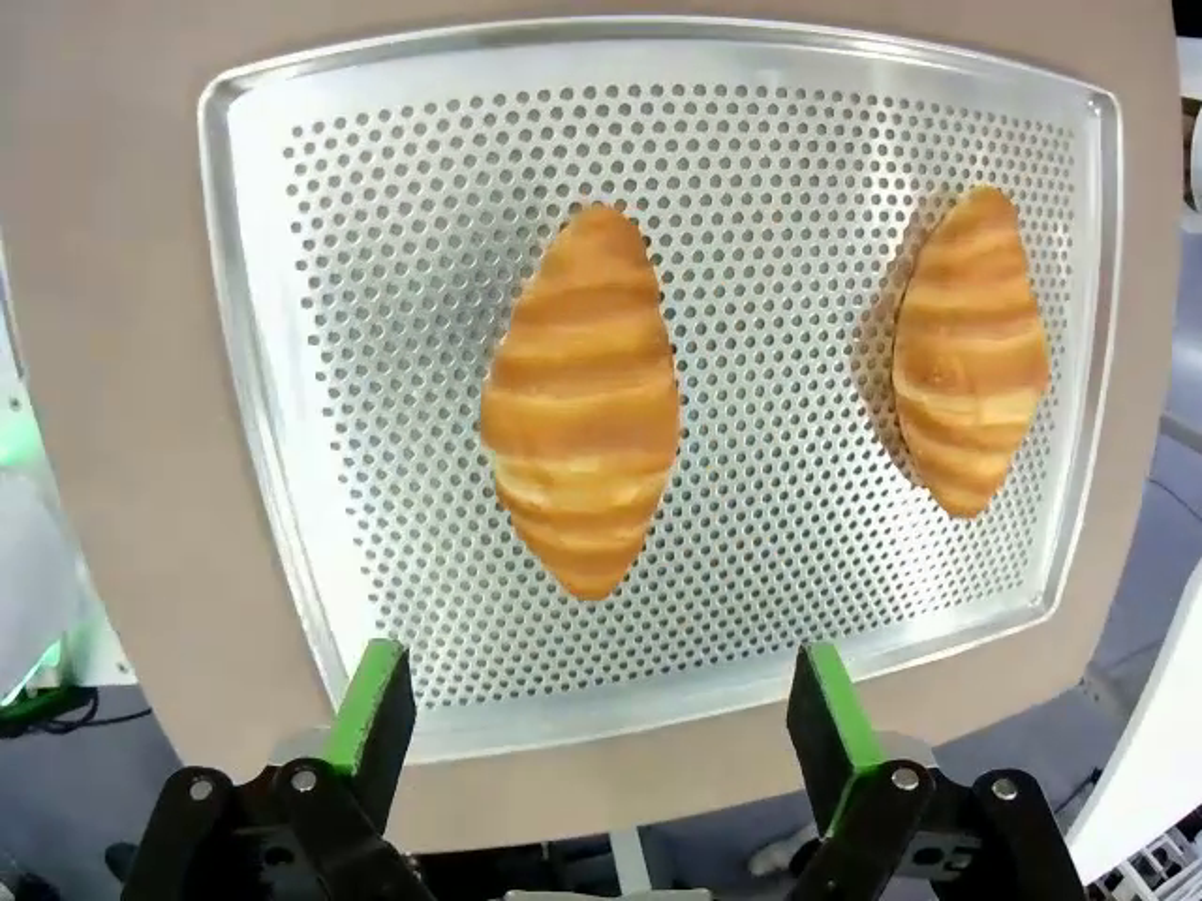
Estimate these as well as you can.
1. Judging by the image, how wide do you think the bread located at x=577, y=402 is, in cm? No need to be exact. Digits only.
7
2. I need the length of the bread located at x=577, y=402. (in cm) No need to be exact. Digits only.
12
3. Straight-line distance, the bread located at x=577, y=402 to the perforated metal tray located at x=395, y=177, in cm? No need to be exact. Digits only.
10
